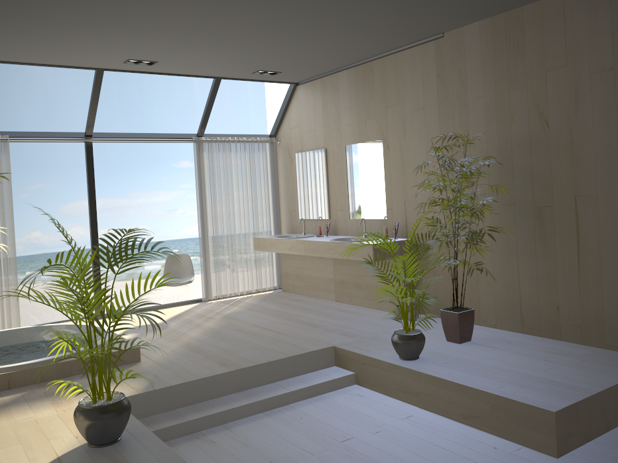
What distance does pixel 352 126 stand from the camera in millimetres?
6704

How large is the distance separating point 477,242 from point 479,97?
4.52ft

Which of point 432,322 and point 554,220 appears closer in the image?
point 554,220

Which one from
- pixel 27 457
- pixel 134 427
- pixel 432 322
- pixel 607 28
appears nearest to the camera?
pixel 27 457

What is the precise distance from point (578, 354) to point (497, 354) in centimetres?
57

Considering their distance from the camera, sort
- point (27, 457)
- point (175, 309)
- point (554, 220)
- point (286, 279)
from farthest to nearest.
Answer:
point (286, 279) → point (175, 309) → point (554, 220) → point (27, 457)

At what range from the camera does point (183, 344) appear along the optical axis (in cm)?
541

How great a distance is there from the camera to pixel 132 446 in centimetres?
324

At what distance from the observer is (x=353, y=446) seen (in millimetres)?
3685

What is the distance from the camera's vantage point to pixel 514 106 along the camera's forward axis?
4900 mm

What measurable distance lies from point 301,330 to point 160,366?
146cm

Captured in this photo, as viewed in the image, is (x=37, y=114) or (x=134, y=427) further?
(x=37, y=114)

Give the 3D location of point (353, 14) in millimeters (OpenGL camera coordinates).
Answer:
(368, 1784, -4736)

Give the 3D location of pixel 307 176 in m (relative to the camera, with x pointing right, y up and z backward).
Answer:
(-0.02, 0.71, -7.51)

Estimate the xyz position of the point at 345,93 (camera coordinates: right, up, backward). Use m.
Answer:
(0.42, 1.61, -6.76)

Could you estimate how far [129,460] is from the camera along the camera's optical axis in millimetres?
3073

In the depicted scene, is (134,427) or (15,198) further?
(15,198)

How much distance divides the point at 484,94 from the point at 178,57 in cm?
302

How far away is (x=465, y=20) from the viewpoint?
508cm

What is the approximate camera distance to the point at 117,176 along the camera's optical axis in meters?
16.8

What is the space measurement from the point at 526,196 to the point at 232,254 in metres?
4.00

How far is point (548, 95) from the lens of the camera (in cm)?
464

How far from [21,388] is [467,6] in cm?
453
